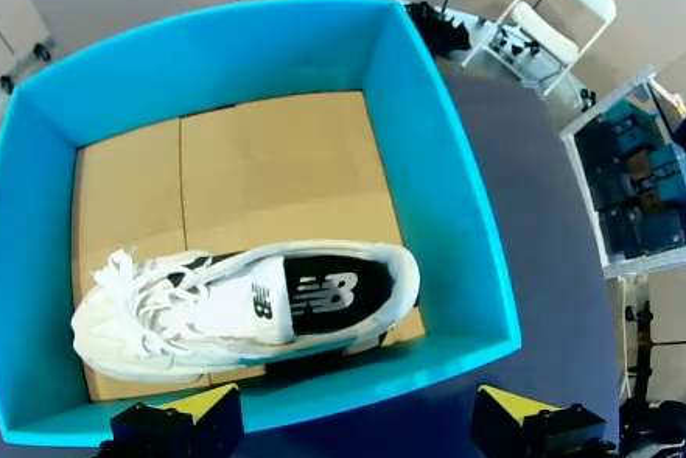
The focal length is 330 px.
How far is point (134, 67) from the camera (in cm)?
19.8
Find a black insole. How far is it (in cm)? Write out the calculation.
Pixel: (335, 290)
Edge pixels: (337, 255), (342, 327)
Size in pixels = √((342 - 337)² + (327 - 255)²) = 72 px
True size ≈ 4.5 cm
Distance = focal length × true size / size in pixels = 330 × 4.5 / 72 = 20.6 cm
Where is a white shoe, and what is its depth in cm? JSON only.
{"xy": [173, 318], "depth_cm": 18.9}
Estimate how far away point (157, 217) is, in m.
0.277
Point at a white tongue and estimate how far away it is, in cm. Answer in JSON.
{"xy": [246, 306], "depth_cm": 19.0}
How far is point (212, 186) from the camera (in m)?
0.293
